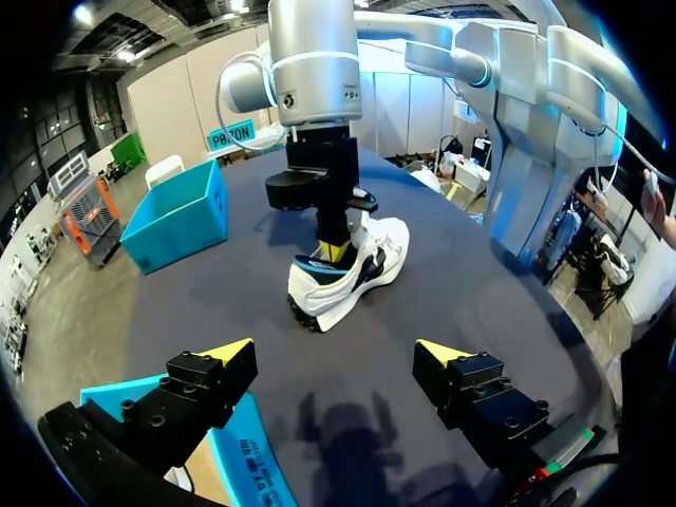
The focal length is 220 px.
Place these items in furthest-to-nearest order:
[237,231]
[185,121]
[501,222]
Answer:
[185,121]
[501,222]
[237,231]

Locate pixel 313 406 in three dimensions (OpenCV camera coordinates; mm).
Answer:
(-33, 213, 271)

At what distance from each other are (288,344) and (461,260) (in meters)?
0.39

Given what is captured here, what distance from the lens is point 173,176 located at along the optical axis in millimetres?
647

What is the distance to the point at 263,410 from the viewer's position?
0.27m

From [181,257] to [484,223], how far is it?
1156mm

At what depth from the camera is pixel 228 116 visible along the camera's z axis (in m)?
1.78

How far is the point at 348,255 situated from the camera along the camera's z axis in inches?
13.26

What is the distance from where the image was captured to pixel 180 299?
0.42 metres

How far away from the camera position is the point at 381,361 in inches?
12.35

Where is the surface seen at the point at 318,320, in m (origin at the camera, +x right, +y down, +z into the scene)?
(-0.028, 0.098, 0.346)

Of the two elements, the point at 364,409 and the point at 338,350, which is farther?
the point at 338,350

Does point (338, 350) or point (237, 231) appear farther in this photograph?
point (237, 231)

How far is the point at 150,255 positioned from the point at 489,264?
0.86m

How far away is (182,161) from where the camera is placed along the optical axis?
6.291 feet

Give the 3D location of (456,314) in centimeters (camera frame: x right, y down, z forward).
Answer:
(21.8, 10.1, 35.4)

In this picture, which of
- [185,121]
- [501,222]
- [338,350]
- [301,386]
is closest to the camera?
[301,386]

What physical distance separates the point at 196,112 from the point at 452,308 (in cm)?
272.4

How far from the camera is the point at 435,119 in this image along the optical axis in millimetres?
2344

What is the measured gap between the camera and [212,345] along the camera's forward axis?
0.34 meters

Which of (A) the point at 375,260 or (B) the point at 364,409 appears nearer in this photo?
(B) the point at 364,409

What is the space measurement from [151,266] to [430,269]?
2.372 feet

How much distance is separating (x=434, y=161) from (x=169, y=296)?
9.989 ft
